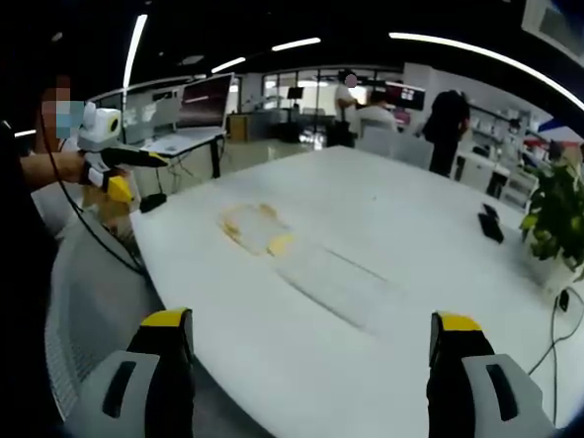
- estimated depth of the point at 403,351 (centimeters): 20.9
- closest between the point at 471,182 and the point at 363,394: point at 363,394
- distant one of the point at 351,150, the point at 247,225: point at 351,150
